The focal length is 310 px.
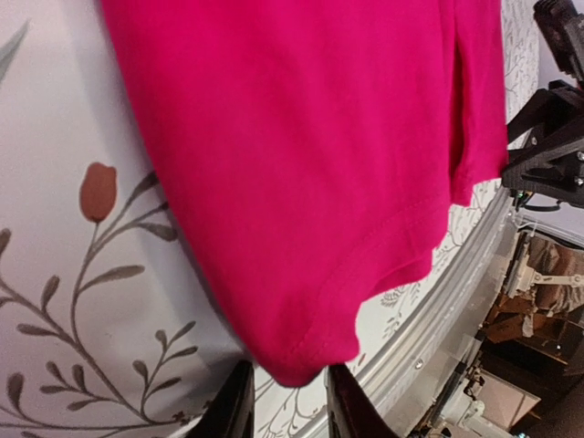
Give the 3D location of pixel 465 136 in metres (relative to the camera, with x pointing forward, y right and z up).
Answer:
(0.141, 0.092, 0.041)

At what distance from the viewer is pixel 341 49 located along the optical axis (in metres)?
0.073

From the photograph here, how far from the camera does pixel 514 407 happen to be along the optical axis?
2413 mm

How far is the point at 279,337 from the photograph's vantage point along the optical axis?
8.7 centimetres

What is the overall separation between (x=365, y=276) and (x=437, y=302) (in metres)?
0.162

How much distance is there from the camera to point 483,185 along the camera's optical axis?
231mm

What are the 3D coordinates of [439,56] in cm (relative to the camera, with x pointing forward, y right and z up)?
(9.8, 5.7, 6.0)

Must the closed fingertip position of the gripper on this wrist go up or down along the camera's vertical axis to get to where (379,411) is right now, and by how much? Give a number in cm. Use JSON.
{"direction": "down", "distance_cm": 12.0}

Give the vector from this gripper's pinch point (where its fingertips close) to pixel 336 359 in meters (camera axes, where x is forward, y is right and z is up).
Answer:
(0.007, 0.016, 0.001)

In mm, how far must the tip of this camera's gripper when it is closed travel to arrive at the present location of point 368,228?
55

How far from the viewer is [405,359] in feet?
0.719

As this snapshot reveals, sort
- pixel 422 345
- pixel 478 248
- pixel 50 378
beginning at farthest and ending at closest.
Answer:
pixel 478 248
pixel 422 345
pixel 50 378

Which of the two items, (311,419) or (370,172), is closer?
(370,172)

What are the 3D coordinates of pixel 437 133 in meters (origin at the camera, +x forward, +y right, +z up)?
(0.108, 0.057, 0.031)

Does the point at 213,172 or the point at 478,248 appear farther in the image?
the point at 478,248

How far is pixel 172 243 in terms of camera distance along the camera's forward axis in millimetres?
65

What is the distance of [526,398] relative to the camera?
7.682 feet

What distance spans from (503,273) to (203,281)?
2.712ft

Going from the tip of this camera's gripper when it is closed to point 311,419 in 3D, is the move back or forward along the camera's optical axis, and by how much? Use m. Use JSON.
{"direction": "forward", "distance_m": 0.050}

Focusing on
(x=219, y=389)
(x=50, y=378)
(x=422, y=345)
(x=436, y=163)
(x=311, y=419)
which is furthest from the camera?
(x=422, y=345)

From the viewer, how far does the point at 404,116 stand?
9.9 centimetres

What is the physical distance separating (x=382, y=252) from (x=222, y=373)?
0.070m

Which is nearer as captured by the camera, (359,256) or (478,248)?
(359,256)

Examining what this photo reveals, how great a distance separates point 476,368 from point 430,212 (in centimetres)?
354.9

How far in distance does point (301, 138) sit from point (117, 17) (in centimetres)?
4.9

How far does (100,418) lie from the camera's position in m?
0.061
